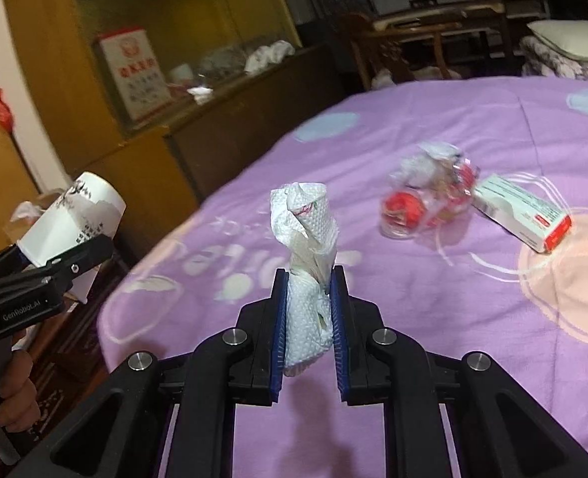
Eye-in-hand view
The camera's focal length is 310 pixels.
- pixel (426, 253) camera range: 273 millimeters
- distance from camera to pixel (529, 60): 926 millimeters
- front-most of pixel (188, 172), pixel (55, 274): Pixel (55, 274)
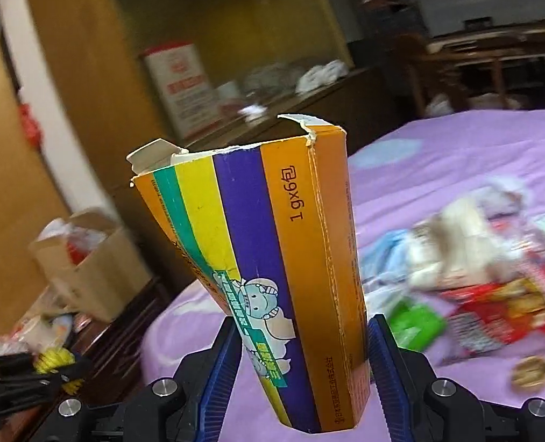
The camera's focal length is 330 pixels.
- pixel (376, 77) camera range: 1283 millimeters
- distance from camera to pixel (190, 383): 82 millimeters
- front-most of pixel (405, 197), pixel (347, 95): Pixel (405, 197)
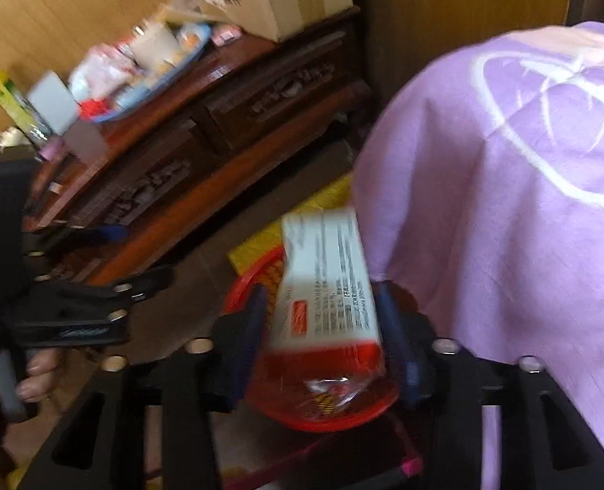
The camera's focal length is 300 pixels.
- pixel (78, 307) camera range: 135 millimeters
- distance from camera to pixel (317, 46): 476 millimeters
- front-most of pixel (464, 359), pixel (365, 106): Pixel (464, 359)
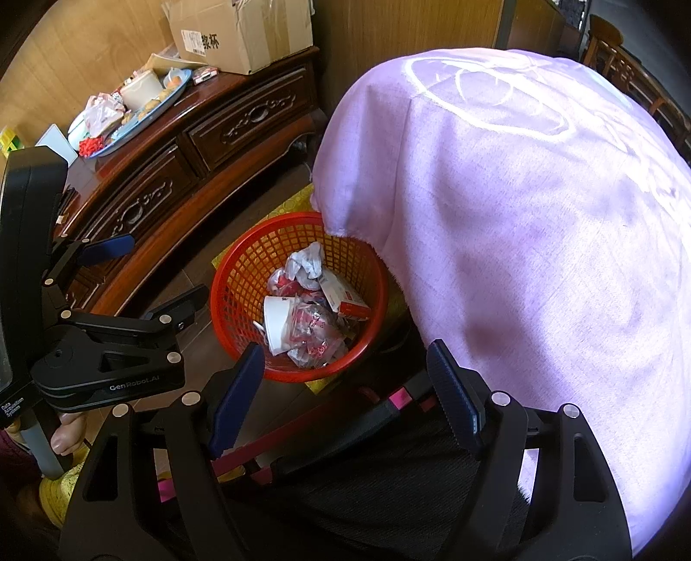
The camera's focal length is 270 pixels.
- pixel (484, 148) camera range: 140 millimeters
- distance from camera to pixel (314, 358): 311 millimeters
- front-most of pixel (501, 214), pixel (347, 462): Pixel (501, 214)
